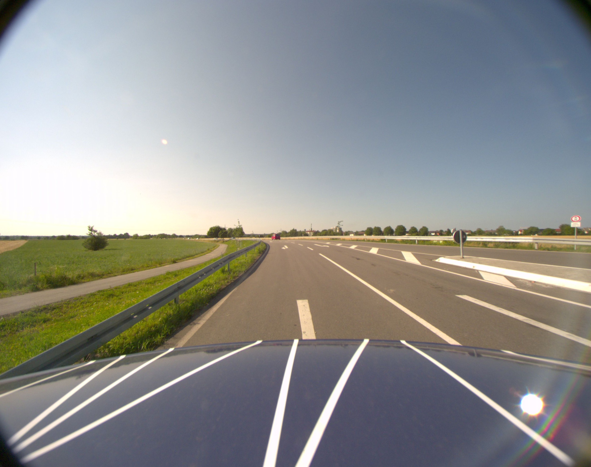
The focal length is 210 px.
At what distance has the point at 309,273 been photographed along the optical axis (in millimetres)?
8519

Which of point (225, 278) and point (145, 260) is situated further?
point (145, 260)

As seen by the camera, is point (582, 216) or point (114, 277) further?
point (582, 216)

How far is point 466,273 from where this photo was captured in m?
7.47

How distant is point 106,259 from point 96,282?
61.4 feet

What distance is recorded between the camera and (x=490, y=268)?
24.2ft

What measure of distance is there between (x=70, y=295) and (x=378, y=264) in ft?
44.6

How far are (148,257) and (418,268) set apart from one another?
94.5 ft

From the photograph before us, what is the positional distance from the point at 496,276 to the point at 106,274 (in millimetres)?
21273

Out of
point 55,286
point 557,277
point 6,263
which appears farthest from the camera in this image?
point 6,263

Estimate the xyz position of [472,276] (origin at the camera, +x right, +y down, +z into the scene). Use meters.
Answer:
(5.90, 1.37, 6.98)

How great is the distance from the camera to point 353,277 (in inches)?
295

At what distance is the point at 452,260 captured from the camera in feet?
30.4

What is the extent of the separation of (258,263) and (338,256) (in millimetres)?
5152

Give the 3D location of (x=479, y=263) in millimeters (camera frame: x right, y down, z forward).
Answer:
(7481, 1112, 8474)

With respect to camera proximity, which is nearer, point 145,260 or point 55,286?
point 55,286

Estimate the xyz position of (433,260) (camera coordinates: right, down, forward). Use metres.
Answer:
(6.90, 1.26, 10.47)

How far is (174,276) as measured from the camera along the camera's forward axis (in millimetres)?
13475

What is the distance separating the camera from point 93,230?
54.6 metres

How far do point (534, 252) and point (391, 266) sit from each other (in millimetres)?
9837

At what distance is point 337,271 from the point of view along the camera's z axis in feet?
28.0

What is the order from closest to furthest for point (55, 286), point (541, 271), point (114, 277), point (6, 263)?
point (541, 271), point (55, 286), point (114, 277), point (6, 263)

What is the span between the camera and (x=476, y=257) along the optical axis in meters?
10.9
